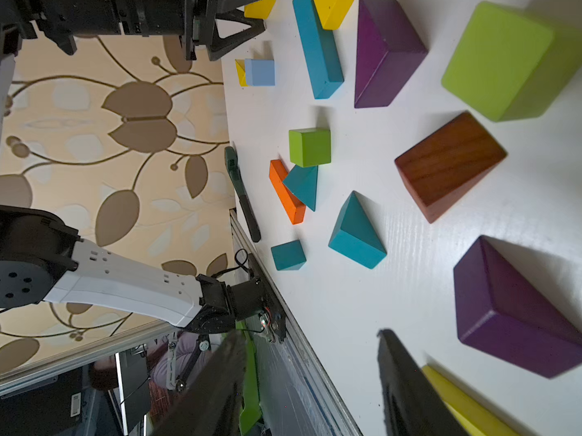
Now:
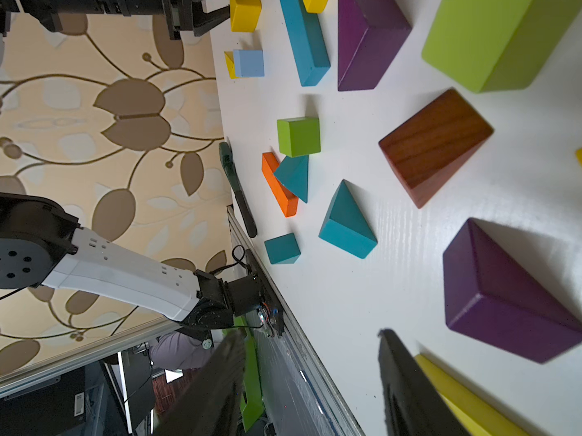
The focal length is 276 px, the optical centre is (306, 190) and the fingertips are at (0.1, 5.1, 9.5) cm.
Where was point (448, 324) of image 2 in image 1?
[459, 338]
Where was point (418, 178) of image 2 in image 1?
[433, 196]
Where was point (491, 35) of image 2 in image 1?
[511, 70]
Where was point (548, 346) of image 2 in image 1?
[557, 362]
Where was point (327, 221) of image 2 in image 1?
[337, 231]
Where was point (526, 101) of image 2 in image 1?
[540, 129]
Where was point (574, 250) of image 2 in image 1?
out of view
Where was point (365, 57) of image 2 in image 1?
[382, 78]
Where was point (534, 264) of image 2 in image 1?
[544, 283]
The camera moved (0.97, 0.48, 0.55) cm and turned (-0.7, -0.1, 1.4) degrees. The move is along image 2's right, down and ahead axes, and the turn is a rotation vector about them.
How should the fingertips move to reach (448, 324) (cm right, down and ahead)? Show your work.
Same point in image 1: (459, 338)
Lens distortion: small
Without the rotation = (459, 338) rotated by (0.7, 0.1, -1.4) degrees = (462, 330)
Parallax in x = 462 - 448 = 14 px
Pixels from centre = 462 - 306 = 156 px
Depth = (focal length * move right - pixels from centre * move ahead) / parallax = (276 * 0.97 - 156 * 0.55) / 14 = (267.72 - 85.8) / 14 = 181.92 / 14 = 13.0 cm
Right of the camera ≈ 6.7 cm
Down from the camera ≈ 5.9 cm
From the fingertips = (right, down, depth) - fingertips = (6.7, 5.9, 13.0) - (0.1, 5.1, 9.5) = (6.6, 0.8, 3.5) cm
Between the fingers? no
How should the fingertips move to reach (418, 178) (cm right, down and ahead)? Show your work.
Same point in image 1: (433, 196)
Lens distortion: small
Without the rotation = (433, 196) rotated by (0.7, 0.1, -1.4) degrees = (434, 190)
Parallax in x = 434 - 418 = 16 px
Pixels from centre = 434 - 306 = 128 px
Depth = (focal length * move right - pixels from centre * move ahead) / parallax = (276 * 0.97 - 128 * 0.55) / 16 = (267.72 - 70.4) / 16 = 197.32 / 16 = 12.3 cm
Right of the camera = (x - centre x) * depth / focal length = (418 - 306) * 12.3 / 276 = 5.0 cm
Down from the camera = (y - centre y) * depth / focal length = (178 - 190) * 12.3 / 276 = -0.5 cm
From the fingertips = (right, down, depth) - fingertips = (5.0, -0.5, 12.3) - (0.1, 5.1, 9.5) = (4.9, -5.6, 2.8) cm
Between the fingers? no
